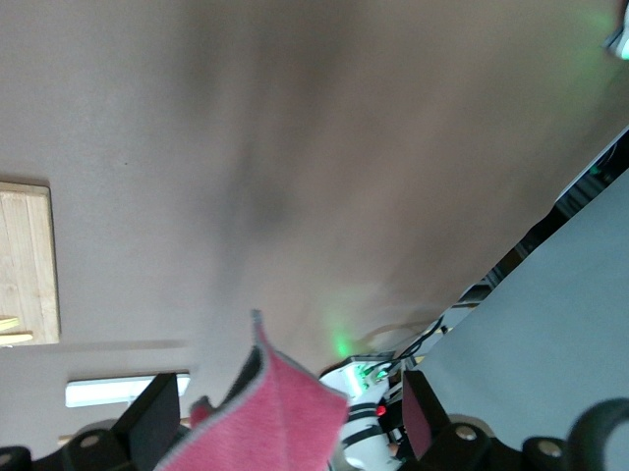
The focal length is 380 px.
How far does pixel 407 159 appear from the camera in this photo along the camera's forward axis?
0.527 meters

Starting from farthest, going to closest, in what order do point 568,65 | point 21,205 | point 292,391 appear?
point 568,65 → point 21,205 → point 292,391

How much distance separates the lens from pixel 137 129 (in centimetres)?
39.6

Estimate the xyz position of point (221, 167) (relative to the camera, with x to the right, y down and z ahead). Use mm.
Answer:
(-115, -84, 460)

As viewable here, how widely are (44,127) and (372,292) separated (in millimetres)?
605

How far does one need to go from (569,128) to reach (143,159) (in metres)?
0.601

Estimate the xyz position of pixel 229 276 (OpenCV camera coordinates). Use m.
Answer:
(-0.141, 0.063, 0.612)

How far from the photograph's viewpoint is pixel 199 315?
669mm

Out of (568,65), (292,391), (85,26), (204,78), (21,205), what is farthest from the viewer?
(568,65)

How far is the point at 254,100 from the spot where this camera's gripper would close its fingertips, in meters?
0.325

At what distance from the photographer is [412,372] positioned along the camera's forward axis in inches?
5.65

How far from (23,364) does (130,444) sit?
2.278 ft

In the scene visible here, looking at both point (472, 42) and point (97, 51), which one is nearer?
point (97, 51)

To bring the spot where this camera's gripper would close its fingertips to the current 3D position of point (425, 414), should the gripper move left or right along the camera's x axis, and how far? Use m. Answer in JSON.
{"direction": "right", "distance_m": 0.044}

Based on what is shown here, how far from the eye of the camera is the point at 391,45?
0.402 m

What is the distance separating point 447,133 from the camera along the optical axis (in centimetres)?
51.3

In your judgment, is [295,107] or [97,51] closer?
[97,51]

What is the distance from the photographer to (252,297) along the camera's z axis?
67.5 cm

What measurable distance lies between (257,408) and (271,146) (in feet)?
1.010

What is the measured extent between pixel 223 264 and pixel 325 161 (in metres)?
0.229

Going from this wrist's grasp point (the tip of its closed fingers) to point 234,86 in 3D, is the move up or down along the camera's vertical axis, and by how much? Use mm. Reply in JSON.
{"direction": "up", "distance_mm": 215}

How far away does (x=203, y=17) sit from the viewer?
0.338 m

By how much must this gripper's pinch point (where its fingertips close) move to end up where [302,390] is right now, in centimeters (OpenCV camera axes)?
(0.1, 4.7, 9.9)

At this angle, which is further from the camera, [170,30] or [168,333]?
[168,333]

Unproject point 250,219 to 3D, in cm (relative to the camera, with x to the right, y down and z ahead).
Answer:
(-9.4, -2.5, 53.5)

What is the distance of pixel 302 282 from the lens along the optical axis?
68.2cm

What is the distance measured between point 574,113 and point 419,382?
585 mm
